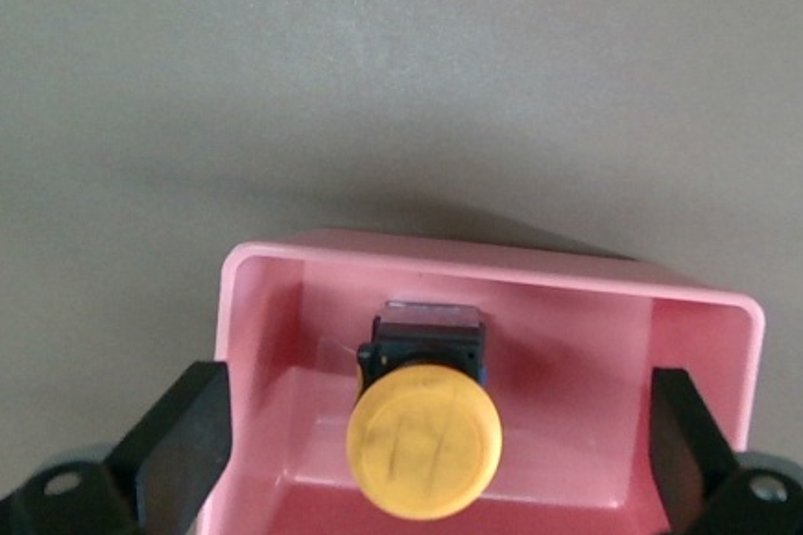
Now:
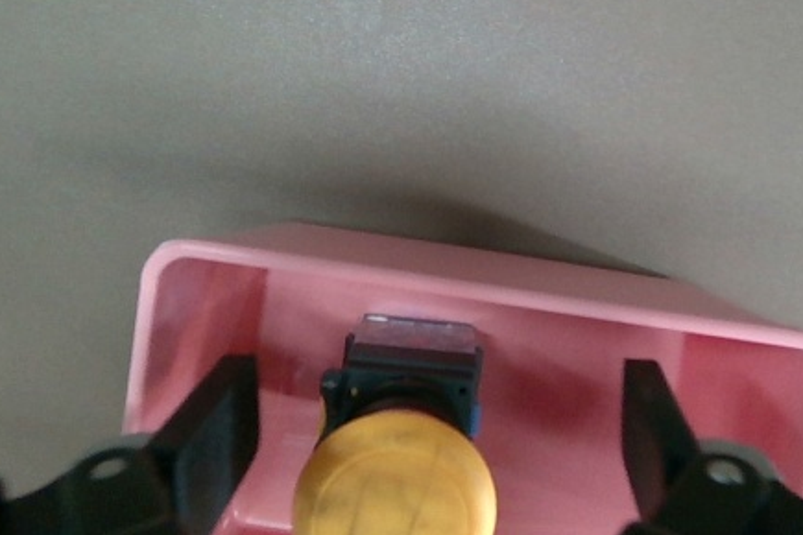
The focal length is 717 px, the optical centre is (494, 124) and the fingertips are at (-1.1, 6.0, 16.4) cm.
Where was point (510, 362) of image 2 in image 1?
[508, 334]
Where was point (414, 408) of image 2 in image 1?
[435, 364]
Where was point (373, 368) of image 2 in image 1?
[398, 340]
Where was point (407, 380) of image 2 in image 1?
[426, 348]
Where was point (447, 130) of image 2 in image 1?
[447, 145]
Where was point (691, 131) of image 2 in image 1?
[650, 138]
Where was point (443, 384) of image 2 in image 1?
[455, 350]
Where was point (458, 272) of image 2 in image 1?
[464, 259]
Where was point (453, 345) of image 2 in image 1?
[460, 322]
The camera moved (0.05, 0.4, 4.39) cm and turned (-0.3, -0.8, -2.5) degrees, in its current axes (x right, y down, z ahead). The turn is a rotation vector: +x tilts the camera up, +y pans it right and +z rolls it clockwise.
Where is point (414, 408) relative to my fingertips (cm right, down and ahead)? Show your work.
In image 1: (435, 364)
Lens distortion: small
Corrected for the turn = (435, 364) rotated by (0.3, 0.8, 2.5) degrees = (435, 357)
Disparity in y = 357 - 408 = -51 px
Pixels from centre = 357 - 124 = 233 px
Depth = (focal length * move down - pixels from centre * move ahead) / disparity = (717 * 0.4 - 233 * 4.39) / (-51) = (286.8 - 1022.87) / (-51) = -736.07 / (-51) = 14.4 cm
Right of the camera = (x - centre x) * depth / focal length = (414 - 494) * 14.4 / 717 = -1.6 cm
Down from the camera = (y - centre y) * depth / focal length = (408 - 124) * 14.4 / 717 = 5.7 cm
From the fingertips = (right, down, depth) - fingertips = (-1.6, 5.7, 14.4) - (-1.1, 6.0, 16.4) = (-0.5, -0.3, -2.0) cm
If I closed now, would that point be between the fingertips? yes
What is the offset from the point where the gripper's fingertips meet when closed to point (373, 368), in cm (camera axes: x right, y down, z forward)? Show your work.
In image 1: (398, 340)
Lens distortion: small
Corrected for the turn = (398, 340) rotated by (0.3, 0.8, 2.5) degrees = (399, 331)
Disparity in y = 331 - 368 = -37 px
Pixels from centre = 331 - 124 = 207 px
Depth = (focal length * move down - pixels from centre * move ahead) / disparity = (717 * 0.4 - 207 * 4.39) / (-37) = (286.8 - 908.73) / (-37) = -621.93 / (-37) = 16.8 cm
Right of the camera = (x - centre x) * depth / focal length = (373 - 494) * 16.8 / 717 = -2.8 cm
Down from the camera = (y - centre y) * depth / focal length = (368 - 124) * 16.8 / 717 = 5.7 cm
From the fingertips = (right, down, depth) - fingertips = (-2.8, 5.7, 16.8) - (-1.1, 6.0, 16.4) = (-1.7, -0.3, 0.4) cm
If I closed now, would that point be between the fingertips? yes
